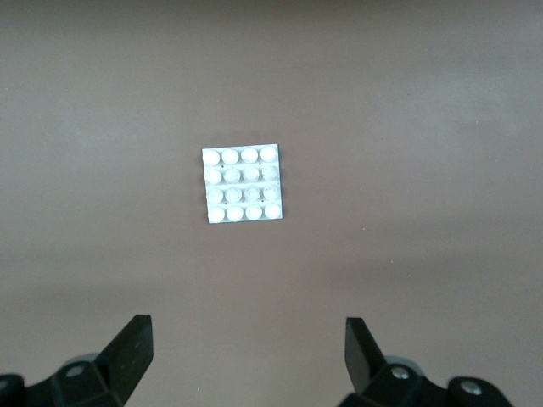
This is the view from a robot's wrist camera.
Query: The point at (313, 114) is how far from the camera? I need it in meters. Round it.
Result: That's 0.56 meters.
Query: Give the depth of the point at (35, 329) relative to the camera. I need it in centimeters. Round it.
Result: Looks like 59 centimeters.
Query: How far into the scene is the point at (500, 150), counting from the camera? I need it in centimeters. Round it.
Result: Close to 57 centimeters.
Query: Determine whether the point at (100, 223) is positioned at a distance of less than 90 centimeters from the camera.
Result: yes
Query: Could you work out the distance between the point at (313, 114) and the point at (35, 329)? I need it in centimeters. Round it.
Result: Best guess: 63 centimeters.
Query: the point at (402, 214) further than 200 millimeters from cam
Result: yes
